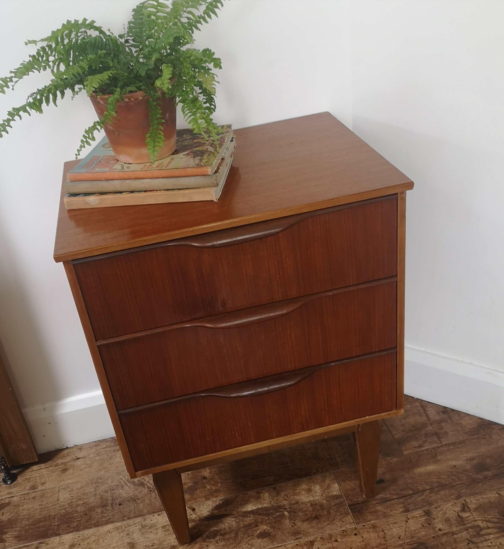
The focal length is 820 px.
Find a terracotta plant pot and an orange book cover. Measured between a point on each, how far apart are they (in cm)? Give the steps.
Terracotta plant pot: pixel (136, 127), depth ≈ 113.5 cm
Orange book cover: pixel (167, 167), depth ≈ 113.2 cm
Difference across the image ≈ 7.0 cm
Depth difference = 113.5 − 113.2 = 0.3 cm
Straight-line distance = √(difference across the image² + depth difference²) = √(7.0² + 0.3²) = 7.0 cm
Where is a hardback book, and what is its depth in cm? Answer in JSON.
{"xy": [150, 181], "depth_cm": 112.9}
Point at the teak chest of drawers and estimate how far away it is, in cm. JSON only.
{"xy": [249, 307], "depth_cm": 113.4}
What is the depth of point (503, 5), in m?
1.206
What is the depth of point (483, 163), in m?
1.322
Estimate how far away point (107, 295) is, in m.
1.091
